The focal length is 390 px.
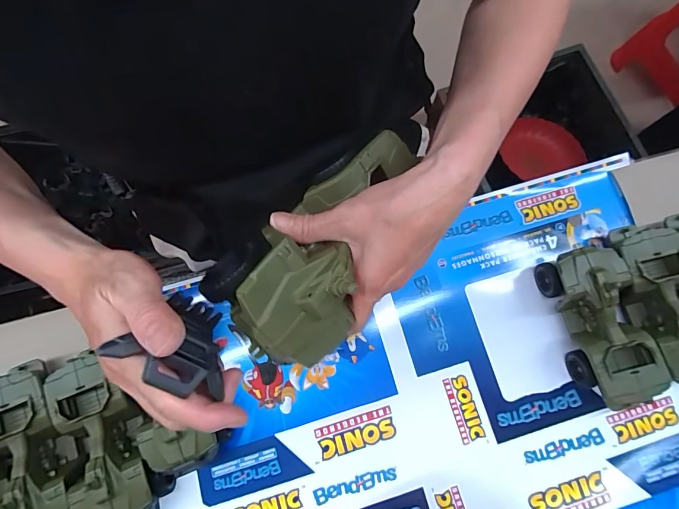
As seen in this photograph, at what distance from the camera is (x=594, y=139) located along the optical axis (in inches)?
40.22

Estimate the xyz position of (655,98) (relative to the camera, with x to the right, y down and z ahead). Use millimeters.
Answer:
(1042, -514, 1240)

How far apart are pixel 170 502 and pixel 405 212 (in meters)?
0.456

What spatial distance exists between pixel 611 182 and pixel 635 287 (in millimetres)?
172

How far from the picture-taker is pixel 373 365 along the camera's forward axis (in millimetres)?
499

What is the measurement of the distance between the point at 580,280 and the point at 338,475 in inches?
14.42

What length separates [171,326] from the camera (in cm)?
19.4

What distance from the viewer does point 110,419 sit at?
44.0cm

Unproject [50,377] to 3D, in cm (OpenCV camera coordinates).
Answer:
(-31.2, 13.3, 43.6)

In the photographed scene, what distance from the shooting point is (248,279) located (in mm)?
222

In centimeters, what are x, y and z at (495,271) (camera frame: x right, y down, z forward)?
(21.1, 2.3, 52.2)

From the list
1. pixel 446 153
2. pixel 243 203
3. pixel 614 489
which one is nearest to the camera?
pixel 446 153

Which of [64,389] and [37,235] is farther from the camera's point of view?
[64,389]

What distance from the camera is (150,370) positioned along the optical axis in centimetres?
19.9

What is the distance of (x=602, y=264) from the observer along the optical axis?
17.58 inches

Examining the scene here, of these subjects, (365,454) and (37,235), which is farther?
(365,454)

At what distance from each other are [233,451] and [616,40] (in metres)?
1.772

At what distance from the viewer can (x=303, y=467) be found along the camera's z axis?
1.546 ft

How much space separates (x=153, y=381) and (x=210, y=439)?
0.874 feet

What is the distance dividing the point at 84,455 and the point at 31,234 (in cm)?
33.6

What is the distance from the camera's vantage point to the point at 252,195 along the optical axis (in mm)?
301

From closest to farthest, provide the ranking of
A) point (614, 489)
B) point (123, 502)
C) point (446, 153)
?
point (446, 153), point (123, 502), point (614, 489)

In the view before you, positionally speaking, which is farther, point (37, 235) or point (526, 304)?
point (526, 304)
